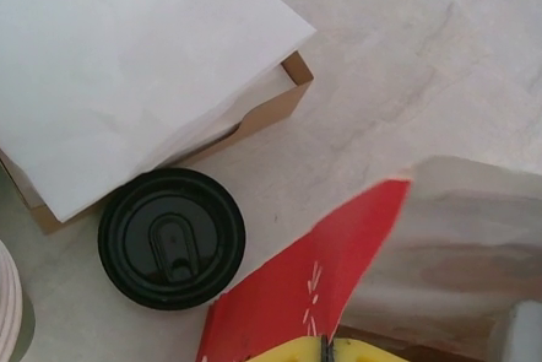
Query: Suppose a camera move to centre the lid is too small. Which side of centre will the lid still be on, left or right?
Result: left
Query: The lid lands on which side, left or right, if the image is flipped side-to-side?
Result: right
